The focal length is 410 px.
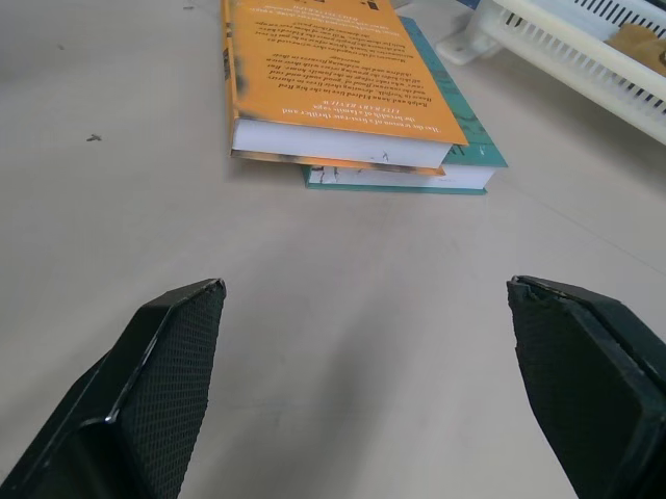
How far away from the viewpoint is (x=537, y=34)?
37.5 centimetres

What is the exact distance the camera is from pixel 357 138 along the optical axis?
0.806 ft

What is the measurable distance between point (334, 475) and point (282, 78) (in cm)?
21.6

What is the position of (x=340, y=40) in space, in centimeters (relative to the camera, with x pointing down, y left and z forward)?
(-15.8, -1.1, 30.8)

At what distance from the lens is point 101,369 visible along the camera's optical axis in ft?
0.208

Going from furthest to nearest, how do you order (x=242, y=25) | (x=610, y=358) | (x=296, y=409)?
(x=242, y=25)
(x=296, y=409)
(x=610, y=358)

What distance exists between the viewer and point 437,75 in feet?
1.240

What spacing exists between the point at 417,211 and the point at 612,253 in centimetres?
16.7

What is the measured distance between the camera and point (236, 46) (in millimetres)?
259

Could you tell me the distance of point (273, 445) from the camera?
0.156m

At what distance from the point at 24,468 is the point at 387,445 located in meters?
0.141

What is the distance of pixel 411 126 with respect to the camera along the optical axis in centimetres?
26.0

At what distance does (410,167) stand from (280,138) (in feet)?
0.310

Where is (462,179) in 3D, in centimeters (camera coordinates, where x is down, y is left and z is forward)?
(-5.3, -10.2, 30.8)

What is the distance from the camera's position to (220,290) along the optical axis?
10.0cm

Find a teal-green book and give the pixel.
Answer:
(457, 155)

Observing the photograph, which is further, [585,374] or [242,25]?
[242,25]

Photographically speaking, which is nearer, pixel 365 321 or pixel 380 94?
pixel 365 321
